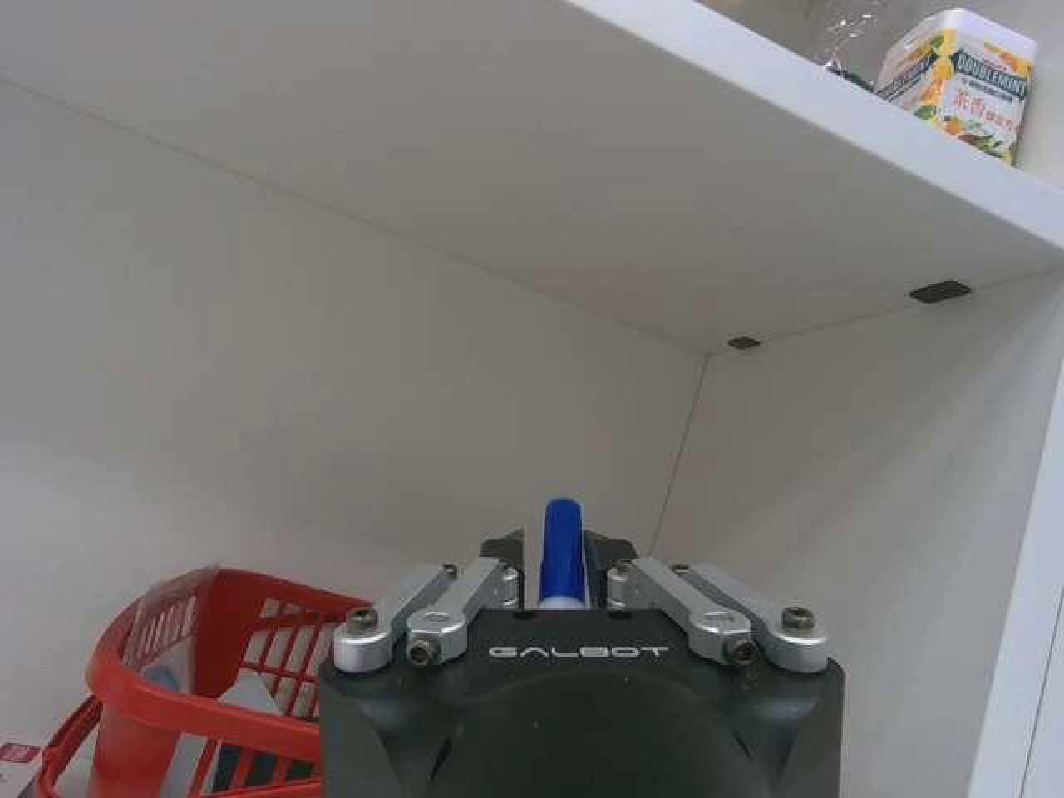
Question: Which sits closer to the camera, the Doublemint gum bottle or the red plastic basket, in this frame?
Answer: Should be the Doublemint gum bottle.

